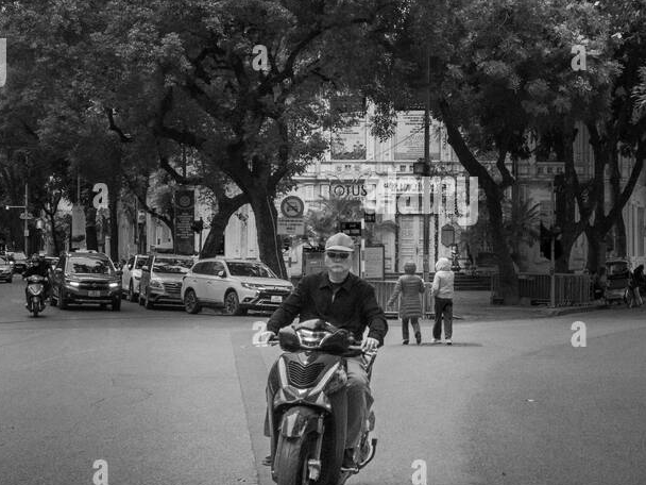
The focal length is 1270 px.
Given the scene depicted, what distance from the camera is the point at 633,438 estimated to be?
10541 mm

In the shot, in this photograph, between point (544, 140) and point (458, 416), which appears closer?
point (458, 416)

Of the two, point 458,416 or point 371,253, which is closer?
point 458,416

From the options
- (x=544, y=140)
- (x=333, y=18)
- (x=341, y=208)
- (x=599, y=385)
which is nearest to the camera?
(x=599, y=385)

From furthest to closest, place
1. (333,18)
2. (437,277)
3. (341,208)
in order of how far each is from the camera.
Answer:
(341,208) > (333,18) > (437,277)

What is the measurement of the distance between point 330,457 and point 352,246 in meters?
1.55

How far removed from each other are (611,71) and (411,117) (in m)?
16.5

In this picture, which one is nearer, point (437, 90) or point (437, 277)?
point (437, 277)

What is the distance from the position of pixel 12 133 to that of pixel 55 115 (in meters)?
12.1

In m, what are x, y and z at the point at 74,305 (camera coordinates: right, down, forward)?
(-7.63, 1.96, 39.83)

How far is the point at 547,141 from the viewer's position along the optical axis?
4441cm

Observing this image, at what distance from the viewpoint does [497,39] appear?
37.8 m

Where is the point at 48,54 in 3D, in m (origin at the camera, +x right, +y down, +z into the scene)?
(-7.41, -5.08, 35.01)

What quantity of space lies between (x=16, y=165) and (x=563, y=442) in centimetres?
6143

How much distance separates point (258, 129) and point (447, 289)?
12.6 meters

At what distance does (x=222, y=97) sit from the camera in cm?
3912

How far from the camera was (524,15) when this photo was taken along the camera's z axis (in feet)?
123

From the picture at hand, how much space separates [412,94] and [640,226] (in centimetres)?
3491

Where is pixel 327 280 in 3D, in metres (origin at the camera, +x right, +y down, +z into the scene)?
(0.03, 0.24, 8.17)

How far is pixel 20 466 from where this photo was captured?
9219 millimetres

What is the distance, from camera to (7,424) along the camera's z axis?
11653mm

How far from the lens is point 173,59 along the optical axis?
32.6 m

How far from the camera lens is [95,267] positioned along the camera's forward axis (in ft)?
127
